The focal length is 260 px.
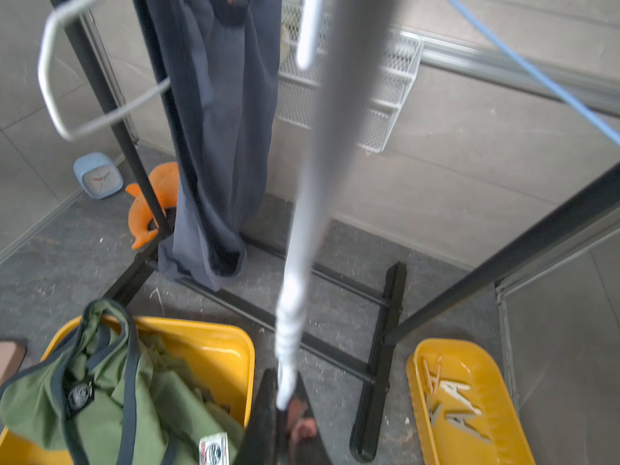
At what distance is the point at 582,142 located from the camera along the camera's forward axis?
47.6 centimetres

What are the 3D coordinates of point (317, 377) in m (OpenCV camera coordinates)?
(0.011, 0.266, 0.515)

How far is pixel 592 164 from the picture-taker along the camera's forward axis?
0.494m

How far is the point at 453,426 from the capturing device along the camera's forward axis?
51.1 cm

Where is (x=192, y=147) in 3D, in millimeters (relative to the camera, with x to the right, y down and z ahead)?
(-89, -60, 188)

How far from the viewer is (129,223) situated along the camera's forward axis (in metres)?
0.595

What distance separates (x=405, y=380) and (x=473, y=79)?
0.527 metres

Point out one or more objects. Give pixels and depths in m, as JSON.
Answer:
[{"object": "small tray", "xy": [491, 402], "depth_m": 0.523}]

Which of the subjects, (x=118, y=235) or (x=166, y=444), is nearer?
(x=166, y=444)

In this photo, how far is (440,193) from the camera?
2.013 ft

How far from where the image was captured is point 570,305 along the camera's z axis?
1.903 ft

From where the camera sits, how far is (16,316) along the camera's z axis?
47.3 cm

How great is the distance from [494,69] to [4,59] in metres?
0.930

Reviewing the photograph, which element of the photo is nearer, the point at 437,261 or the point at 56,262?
the point at 56,262

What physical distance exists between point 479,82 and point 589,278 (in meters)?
0.427

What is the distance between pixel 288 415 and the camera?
0.071 meters

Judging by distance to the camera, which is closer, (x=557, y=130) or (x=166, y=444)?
(x=166, y=444)

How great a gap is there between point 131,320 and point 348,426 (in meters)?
0.421
